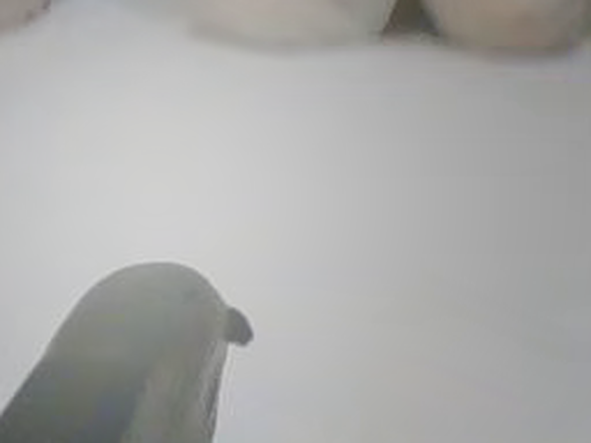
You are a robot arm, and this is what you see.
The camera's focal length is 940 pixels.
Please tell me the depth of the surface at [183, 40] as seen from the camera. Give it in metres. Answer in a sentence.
Along the camera's viewing axis, the surface at [183, 40] is 1.07 m out.
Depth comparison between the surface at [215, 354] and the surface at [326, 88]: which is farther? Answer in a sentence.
Measured from the camera, the farther of the surface at [215, 354] and the surface at [326, 88] is the surface at [326, 88].
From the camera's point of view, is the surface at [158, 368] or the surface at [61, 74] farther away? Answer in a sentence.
Out of the surface at [61, 74] and the surface at [158, 368], the one further from the camera is the surface at [61, 74].
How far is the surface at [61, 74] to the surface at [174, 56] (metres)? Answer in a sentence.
The surface at [174, 56] lies at a distance from the surface at [61, 74] of about 0.12 m.
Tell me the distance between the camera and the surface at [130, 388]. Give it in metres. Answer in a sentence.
The surface at [130, 388] lies at roughly 0.08 m from the camera.
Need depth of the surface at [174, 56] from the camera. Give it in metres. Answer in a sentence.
The surface at [174, 56] appears at a camera distance of 1.00 m.
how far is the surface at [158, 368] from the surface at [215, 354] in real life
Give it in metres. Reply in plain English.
Straight-line distance, the surface at [215, 354] to the surface at [158, 368]: 0.02 m.
